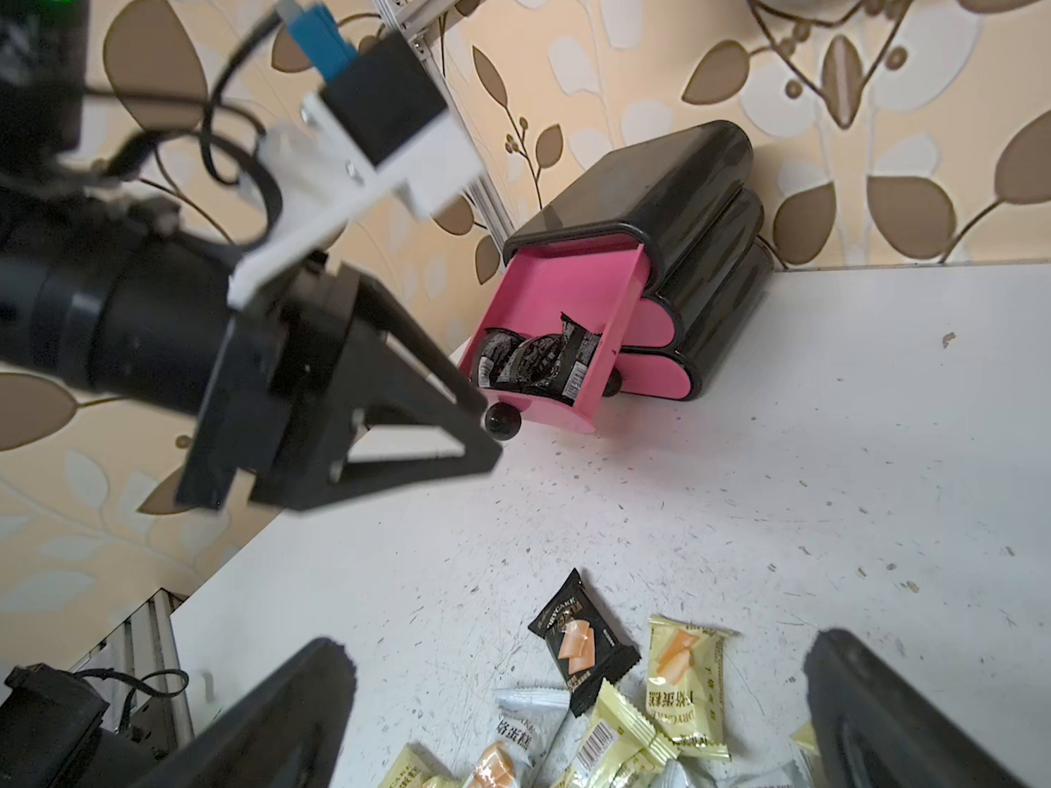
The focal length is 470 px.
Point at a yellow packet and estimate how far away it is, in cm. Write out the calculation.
Pixel: (683, 702)
Endpoints: (646, 688), (722, 687)
Size in pixels = √((722 − 646)² + (688 − 687)²) = 76 px
Actual size ≈ 4.4 cm
Distance from the camera = focal length × actual size ÷ size in pixels = 470 × 4.4 ÷ 76 = 27.2 cm
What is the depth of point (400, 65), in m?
0.14
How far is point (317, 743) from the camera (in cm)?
9.0
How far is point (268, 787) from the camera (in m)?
0.08
